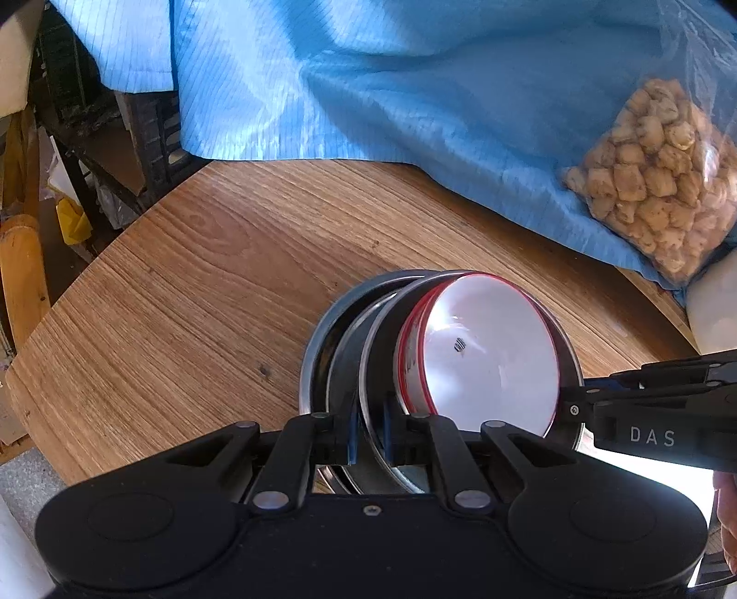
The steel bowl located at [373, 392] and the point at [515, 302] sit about 0.08 metres from each other.
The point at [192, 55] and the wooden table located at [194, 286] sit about 0.17 metres from each other.
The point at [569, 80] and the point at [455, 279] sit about 0.26 metres from each other.
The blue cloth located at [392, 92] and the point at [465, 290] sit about 0.22 metres from each other.
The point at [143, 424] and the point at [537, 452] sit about 0.20 metres from each other.
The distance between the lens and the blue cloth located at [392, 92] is 0.26 metres.
